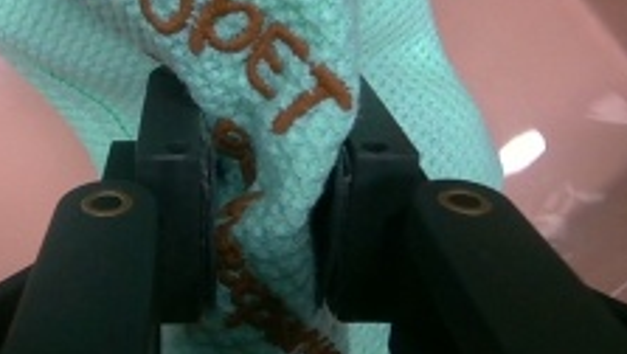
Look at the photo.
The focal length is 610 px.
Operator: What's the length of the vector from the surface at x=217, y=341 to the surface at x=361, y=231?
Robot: Around 2.9 cm
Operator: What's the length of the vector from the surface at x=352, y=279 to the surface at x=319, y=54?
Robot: Around 3.2 cm
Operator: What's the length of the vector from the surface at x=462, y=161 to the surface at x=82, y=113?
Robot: Around 8.9 cm
